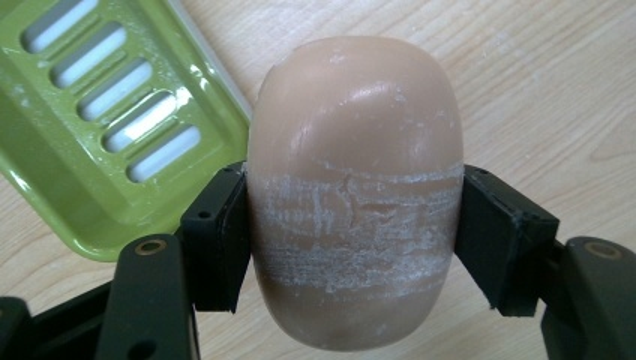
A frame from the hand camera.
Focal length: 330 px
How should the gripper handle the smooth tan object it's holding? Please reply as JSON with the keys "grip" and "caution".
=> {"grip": "hold it gently from both sides", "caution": "avoid squeezing hard, since the surface is smooth and already has cracks and flaky marks"}
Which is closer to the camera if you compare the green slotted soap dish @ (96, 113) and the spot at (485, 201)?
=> the spot at (485, 201)
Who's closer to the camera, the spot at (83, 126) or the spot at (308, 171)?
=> the spot at (308, 171)
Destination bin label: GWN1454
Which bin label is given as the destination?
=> GWN1454
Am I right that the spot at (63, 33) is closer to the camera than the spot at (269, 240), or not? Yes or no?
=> no
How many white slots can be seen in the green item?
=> There are five slots.
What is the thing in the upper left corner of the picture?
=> A green slotted soap dish
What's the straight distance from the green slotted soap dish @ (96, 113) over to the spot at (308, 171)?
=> 13.2 centimetres
